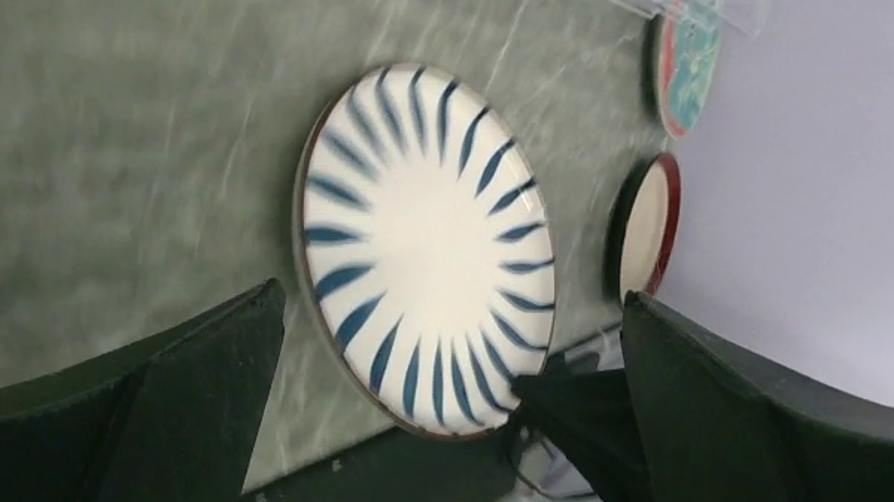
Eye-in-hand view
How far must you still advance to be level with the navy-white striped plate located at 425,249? 12.3 centimetres along the approach axis.
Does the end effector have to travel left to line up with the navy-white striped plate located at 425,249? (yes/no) yes
